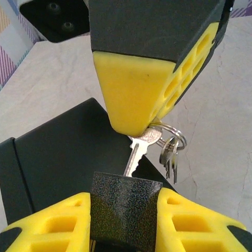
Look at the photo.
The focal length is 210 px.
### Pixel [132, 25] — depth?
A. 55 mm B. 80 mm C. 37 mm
B.

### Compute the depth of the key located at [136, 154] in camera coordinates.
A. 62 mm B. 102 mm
B.

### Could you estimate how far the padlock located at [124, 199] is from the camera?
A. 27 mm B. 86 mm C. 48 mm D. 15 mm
B.

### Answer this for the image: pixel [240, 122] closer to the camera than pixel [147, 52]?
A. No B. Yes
A.

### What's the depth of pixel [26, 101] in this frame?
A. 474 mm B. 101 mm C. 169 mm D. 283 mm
A.

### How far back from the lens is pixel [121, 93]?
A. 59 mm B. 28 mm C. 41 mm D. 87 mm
D.

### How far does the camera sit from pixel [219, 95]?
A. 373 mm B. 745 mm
A.

